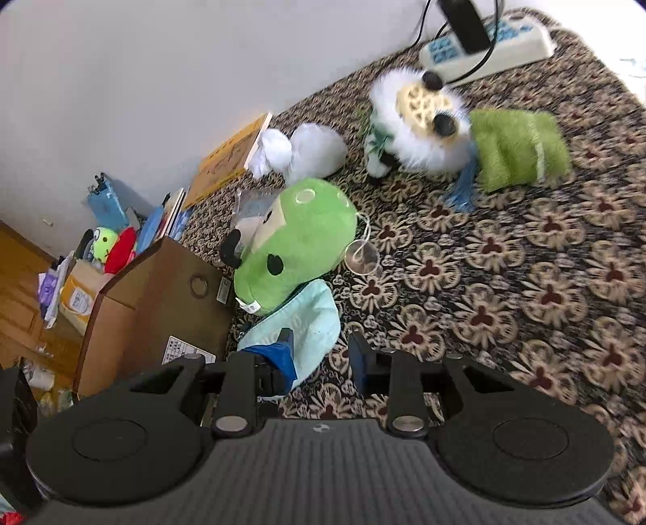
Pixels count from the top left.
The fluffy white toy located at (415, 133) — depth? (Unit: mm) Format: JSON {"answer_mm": 210}
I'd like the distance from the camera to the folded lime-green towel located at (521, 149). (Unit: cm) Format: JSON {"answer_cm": 16.5}
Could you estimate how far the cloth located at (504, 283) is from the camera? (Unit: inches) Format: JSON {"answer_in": 6.7}
